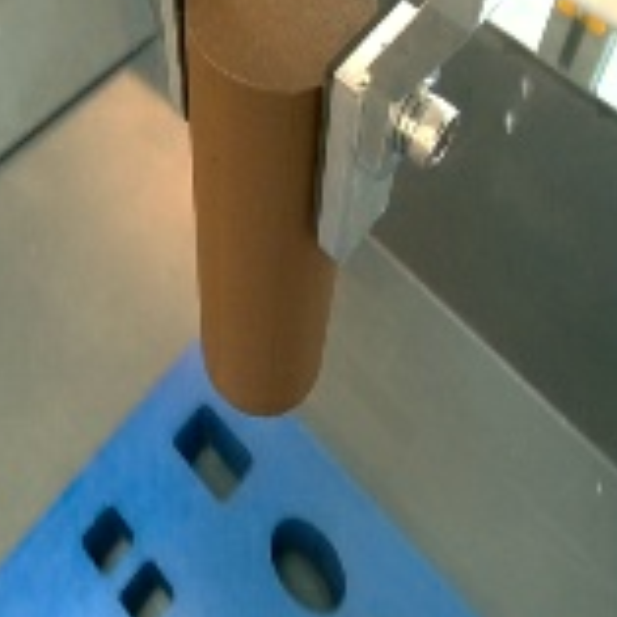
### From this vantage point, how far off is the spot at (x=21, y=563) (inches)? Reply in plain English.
The range from the camera to the spot at (x=21, y=563) is 12.4 in.

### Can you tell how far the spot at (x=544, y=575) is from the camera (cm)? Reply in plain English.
The spot at (x=544, y=575) has a depth from the camera of 39.5 cm.

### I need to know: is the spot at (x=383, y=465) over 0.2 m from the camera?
Yes

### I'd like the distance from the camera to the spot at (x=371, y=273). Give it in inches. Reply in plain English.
The spot at (x=371, y=273) has a depth from the camera of 18.8 in.

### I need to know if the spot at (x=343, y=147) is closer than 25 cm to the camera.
Yes

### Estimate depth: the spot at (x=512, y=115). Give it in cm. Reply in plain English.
Along the camera's viewing axis, the spot at (x=512, y=115) is 36.0 cm out.

